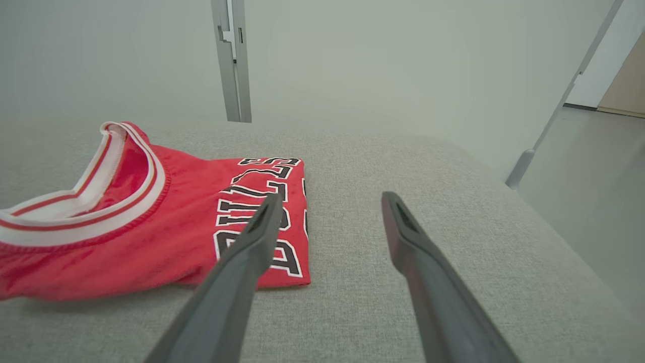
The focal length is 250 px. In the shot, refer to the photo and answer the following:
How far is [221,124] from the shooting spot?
0.446 m

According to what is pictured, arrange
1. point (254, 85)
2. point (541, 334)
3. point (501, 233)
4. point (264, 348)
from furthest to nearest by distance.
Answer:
point (254, 85), point (501, 233), point (541, 334), point (264, 348)

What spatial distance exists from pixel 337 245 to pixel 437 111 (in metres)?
0.691

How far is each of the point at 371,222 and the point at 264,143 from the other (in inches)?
8.46

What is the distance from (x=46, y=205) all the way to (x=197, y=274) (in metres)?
0.137

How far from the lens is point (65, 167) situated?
0.290 meters

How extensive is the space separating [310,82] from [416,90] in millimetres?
313

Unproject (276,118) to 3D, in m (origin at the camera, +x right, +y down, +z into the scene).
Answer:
(-0.139, -0.194, 0.773)

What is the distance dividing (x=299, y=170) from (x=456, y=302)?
0.235 metres

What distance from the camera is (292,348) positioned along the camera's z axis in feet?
0.566

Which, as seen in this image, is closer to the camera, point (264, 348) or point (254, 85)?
point (264, 348)

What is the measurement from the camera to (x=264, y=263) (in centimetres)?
8.3

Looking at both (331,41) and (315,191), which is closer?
(315,191)

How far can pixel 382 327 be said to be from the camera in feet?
0.617

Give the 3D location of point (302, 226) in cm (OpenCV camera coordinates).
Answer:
(-1.7, 4.2, 22.8)

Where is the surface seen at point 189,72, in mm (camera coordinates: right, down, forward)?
(-372, -306, 692)

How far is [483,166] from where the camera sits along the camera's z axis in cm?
43.6

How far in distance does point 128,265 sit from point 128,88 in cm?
76.2

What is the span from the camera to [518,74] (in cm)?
70.5

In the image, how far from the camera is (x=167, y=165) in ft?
0.840

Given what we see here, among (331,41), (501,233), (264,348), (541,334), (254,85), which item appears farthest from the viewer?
(254,85)

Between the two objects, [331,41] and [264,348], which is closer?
[264,348]

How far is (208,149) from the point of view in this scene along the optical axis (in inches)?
13.89
